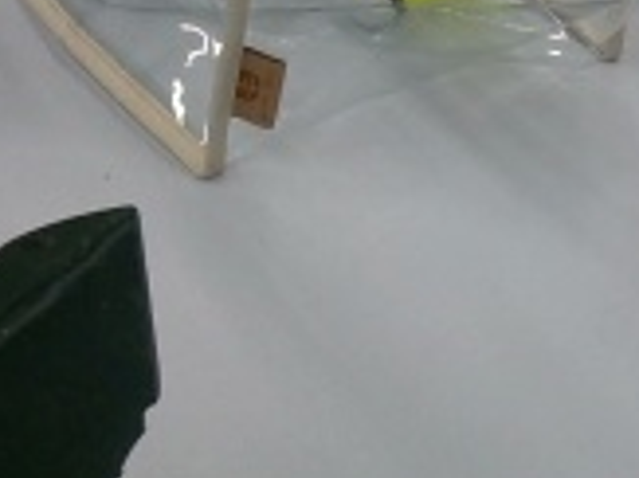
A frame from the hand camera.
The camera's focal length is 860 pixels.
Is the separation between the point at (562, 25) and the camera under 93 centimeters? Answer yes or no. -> Yes.
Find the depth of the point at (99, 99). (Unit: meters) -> Roughly 0.393 meters from the viewpoint.
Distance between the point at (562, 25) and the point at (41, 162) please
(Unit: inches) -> About 10.3 inches, straight-line.
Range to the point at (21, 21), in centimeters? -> It's 42.9 centimeters away.
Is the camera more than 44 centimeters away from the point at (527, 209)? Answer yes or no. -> No.
